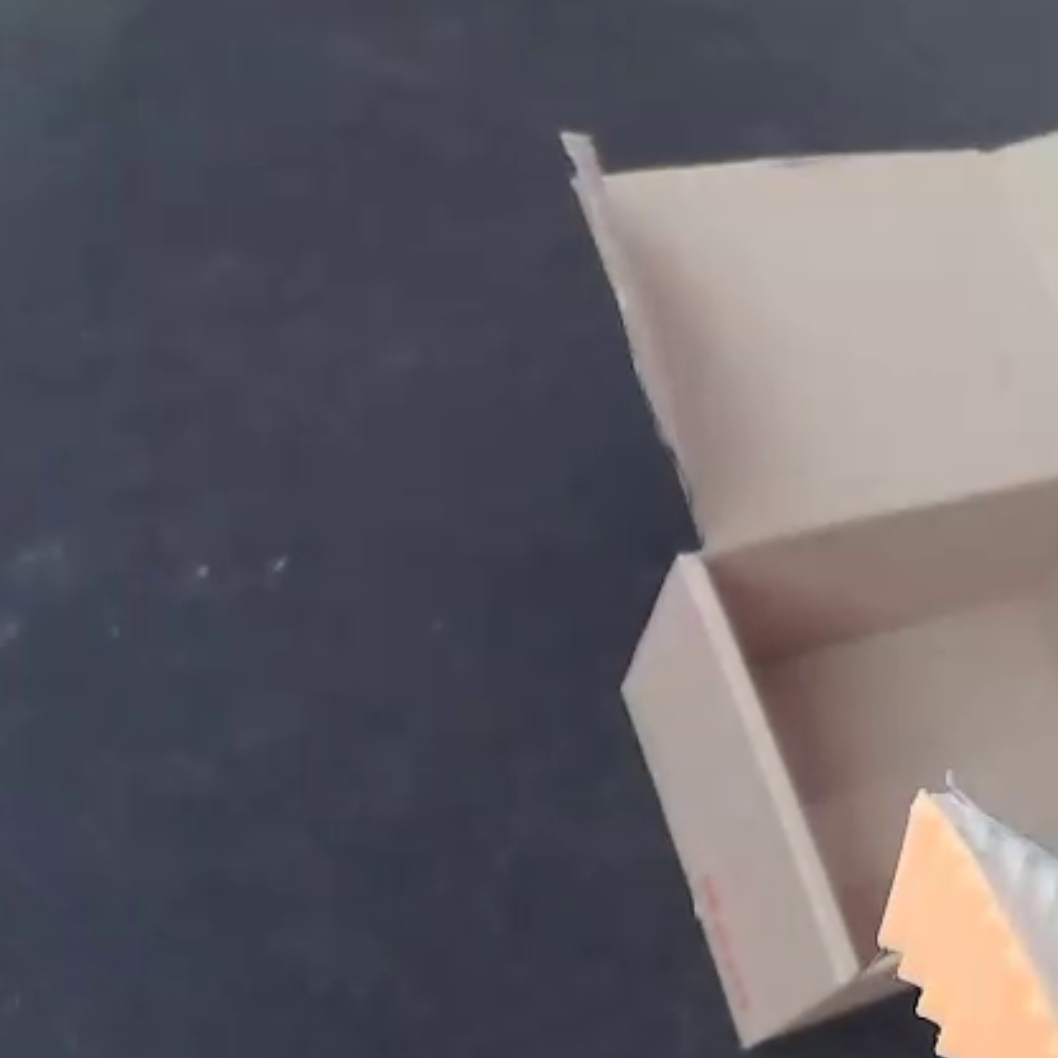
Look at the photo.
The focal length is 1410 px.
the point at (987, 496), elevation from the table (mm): 92
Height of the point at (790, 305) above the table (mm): 107
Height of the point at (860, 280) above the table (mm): 107
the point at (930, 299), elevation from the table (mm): 105
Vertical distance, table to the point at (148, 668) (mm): 0
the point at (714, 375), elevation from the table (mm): 106
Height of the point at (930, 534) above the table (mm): 73
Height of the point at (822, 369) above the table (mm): 103
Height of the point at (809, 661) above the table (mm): 0
